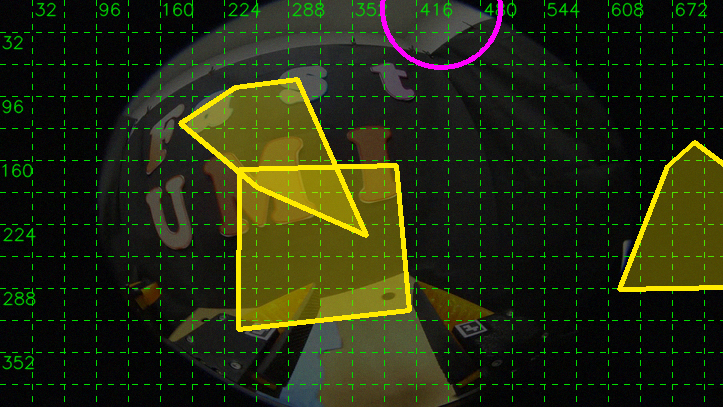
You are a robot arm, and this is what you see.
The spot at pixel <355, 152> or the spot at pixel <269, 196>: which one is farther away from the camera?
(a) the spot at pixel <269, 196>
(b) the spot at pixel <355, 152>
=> (b) the spot at pixel <355, 152>
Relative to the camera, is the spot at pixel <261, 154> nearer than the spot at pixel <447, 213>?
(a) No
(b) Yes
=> (b) Yes
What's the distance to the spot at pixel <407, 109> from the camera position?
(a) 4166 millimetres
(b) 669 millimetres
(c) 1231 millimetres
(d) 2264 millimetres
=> (b) 669 millimetres
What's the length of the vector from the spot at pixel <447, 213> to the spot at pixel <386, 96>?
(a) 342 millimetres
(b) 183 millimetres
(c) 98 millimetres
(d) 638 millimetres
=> (d) 638 millimetres
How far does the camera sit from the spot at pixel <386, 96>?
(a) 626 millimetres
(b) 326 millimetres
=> (a) 626 millimetres
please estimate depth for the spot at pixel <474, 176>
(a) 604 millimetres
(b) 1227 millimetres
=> (a) 604 millimetres
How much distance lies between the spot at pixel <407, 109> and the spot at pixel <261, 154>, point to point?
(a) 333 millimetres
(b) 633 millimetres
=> (b) 633 millimetres
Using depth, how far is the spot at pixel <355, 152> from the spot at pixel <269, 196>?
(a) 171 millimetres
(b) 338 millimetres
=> (b) 338 millimetres
